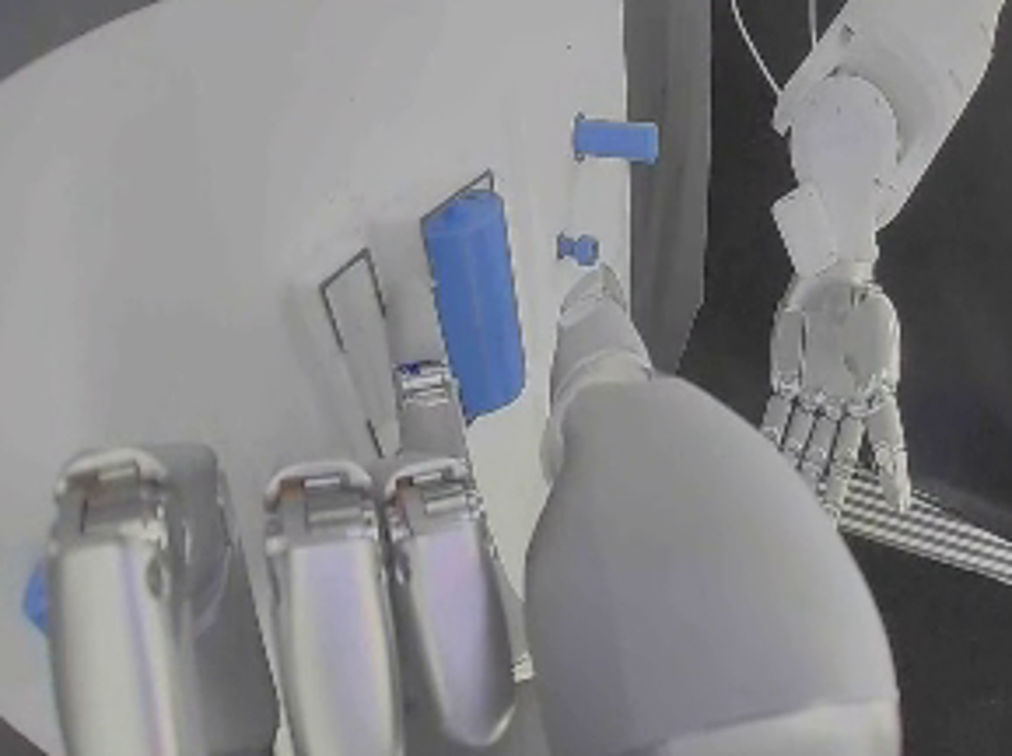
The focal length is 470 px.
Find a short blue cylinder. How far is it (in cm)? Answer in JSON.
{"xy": [470, 253], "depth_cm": 14.4}
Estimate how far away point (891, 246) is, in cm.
69.9
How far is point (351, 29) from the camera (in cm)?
11.8
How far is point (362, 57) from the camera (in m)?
0.12
